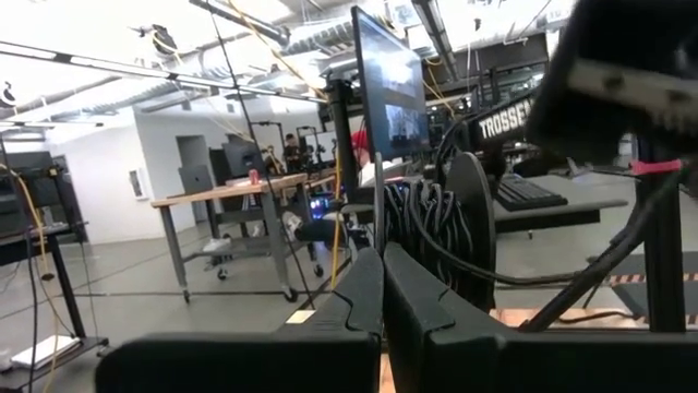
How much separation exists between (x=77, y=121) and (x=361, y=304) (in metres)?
6.718

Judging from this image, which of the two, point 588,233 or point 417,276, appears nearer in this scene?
point 417,276

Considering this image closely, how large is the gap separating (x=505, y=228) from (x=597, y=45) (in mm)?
965

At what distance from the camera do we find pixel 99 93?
5058 mm

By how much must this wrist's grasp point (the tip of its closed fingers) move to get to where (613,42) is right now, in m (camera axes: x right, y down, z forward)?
(0.086, -0.077, 0.018)

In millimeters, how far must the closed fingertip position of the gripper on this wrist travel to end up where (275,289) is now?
3173

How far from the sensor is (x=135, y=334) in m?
2.649

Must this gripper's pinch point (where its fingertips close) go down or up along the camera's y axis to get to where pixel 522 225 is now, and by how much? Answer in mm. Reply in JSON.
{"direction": "down", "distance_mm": 53}

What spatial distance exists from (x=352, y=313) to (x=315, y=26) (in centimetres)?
488.2

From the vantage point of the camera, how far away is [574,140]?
144mm

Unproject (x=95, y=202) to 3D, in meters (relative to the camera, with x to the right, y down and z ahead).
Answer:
(-3.997, 0.036, 5.455)

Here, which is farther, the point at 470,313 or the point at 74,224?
the point at 74,224

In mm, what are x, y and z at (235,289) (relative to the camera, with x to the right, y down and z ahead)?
(-1081, 828, 3262)

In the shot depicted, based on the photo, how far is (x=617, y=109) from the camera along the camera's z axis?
0.135 m

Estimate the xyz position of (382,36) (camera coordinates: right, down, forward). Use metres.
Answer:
(0.094, -0.507, 1.092)

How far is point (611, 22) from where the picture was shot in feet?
0.416

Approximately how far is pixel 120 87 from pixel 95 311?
11.102ft

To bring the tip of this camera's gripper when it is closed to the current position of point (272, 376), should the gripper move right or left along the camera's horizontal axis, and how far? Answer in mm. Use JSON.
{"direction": "left", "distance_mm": 18}

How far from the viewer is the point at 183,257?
3345 mm

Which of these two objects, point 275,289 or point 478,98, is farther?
point 478,98

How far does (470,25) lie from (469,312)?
560.4 centimetres

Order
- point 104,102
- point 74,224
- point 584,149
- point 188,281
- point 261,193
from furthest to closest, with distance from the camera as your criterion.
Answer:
point 104,102, point 188,281, point 261,193, point 74,224, point 584,149

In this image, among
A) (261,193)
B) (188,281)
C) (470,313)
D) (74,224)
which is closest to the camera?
(470,313)

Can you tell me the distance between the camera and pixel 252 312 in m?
2.731

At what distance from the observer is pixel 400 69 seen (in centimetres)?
125.0

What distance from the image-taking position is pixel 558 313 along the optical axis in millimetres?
610
